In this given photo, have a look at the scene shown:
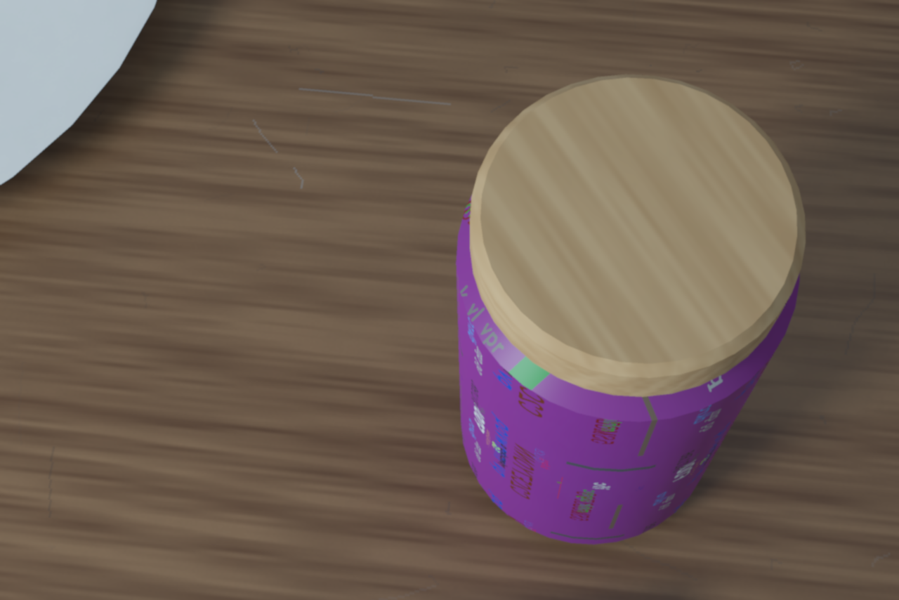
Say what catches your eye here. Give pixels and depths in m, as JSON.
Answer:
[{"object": "jar", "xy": [619, 300], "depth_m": 0.256}]

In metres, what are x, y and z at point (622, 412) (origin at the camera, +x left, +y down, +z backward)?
(-0.033, 0.022, -0.268)

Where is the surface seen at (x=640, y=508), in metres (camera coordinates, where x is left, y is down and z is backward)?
(-0.047, 0.051, -0.339)

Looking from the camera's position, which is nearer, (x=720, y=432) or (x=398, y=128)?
(x=720, y=432)

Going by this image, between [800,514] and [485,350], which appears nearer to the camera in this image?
[485,350]

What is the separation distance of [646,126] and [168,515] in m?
0.18

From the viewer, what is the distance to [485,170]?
0.27m

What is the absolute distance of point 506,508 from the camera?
1.210 feet

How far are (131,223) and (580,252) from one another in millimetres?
196

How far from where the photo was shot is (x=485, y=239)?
26.1 centimetres

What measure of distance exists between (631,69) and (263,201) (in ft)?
0.40

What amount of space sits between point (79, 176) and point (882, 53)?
0.25 meters

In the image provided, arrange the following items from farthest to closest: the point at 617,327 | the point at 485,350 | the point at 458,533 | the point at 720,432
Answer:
the point at 458,533
the point at 720,432
the point at 485,350
the point at 617,327

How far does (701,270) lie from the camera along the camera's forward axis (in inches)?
10.16

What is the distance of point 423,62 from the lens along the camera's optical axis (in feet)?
1.42

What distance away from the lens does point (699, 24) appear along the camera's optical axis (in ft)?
1.44

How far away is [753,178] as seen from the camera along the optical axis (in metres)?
0.27

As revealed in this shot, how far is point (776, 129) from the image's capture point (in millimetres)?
423
